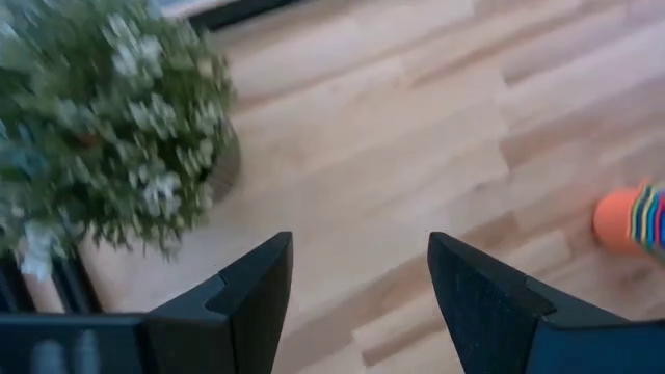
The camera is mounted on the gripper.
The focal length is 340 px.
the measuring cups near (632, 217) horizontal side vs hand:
right
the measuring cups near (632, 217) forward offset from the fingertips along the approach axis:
23 cm
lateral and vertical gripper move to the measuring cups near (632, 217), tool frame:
right: 31 cm; down: 9 cm
